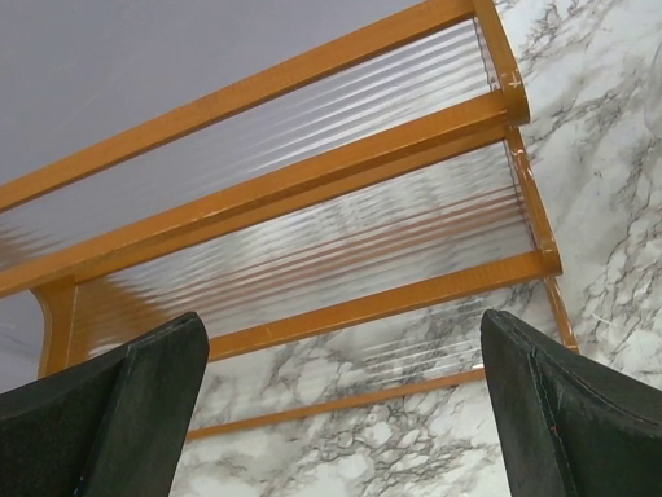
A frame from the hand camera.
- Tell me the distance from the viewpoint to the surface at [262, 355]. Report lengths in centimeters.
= 61.5
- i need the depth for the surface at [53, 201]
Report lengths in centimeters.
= 42.9
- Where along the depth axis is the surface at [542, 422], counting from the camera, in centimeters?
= 9.8
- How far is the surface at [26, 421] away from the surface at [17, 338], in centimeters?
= 73.5
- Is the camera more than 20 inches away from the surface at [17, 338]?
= Yes
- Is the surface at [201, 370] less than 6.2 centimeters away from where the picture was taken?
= No
